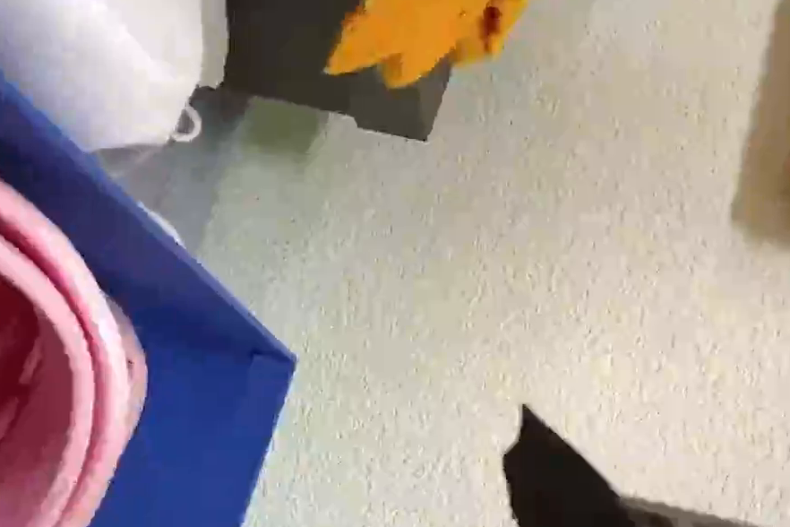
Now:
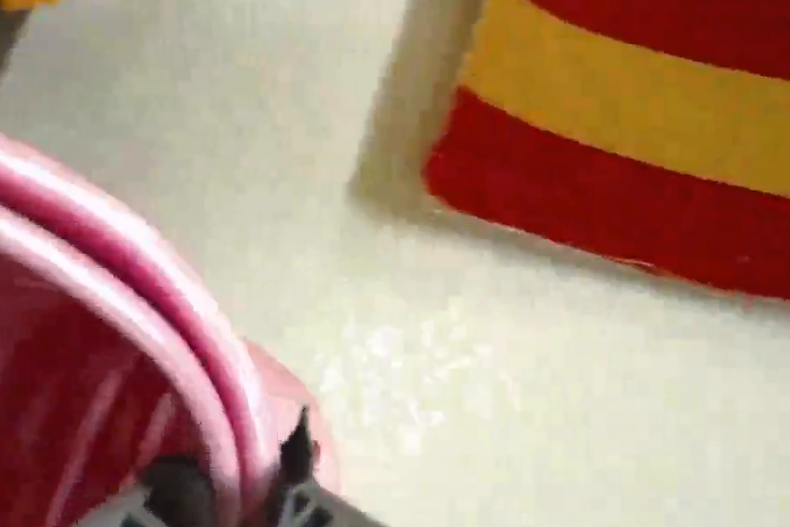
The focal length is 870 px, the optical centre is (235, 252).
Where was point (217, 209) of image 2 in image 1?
[607, 232]
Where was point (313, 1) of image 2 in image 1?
[677, 37]
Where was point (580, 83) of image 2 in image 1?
out of view
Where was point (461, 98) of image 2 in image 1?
out of view
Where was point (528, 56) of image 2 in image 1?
out of view
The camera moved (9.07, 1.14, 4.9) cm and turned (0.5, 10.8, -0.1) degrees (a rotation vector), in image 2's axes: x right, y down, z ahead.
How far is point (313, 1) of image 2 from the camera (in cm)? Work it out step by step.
Same point in image 1: (677, 37)
Lens distortion: too large to triangulate
Depth by eye ≈ 35.5 cm
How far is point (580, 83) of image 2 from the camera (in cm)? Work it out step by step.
Same point in image 1: out of view, so can't triangulate
Depth by eye ≈ 31.5 cm
